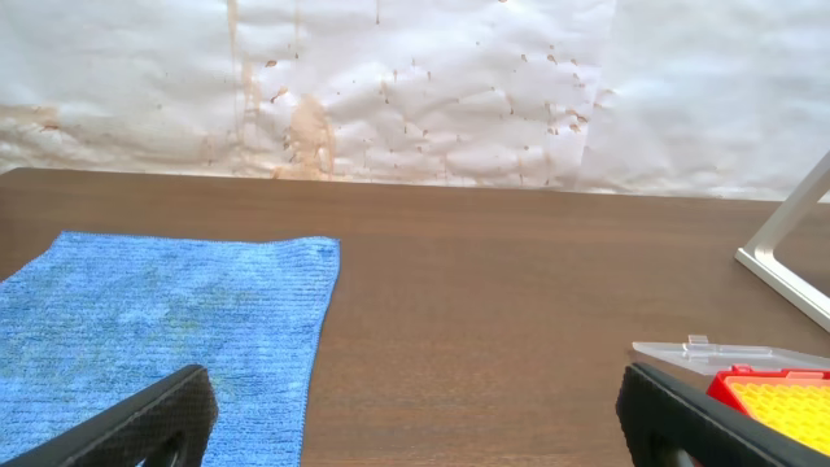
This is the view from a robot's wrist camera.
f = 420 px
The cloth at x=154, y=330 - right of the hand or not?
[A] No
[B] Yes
[A] No
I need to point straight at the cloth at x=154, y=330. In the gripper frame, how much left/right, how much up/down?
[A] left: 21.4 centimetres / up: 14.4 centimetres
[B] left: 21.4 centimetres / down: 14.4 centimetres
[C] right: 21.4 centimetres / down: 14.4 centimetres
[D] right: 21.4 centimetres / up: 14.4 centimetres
[B] left: 21.4 centimetres / down: 14.4 centimetres
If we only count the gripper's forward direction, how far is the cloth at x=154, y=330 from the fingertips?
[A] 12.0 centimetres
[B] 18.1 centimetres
[B] 18.1 centimetres
